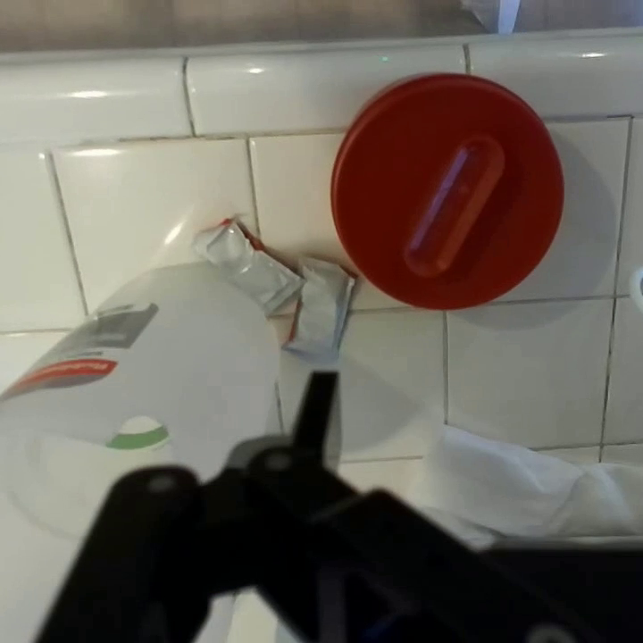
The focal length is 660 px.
Operator: Is a rightward sweep from the image centre the one that risks meeting the red lid?
(A) yes
(B) no
Robot: A
Operator: Relative to the red lid, is steering to the right a move toward or away from it?
(A) toward
(B) away from
Robot: A
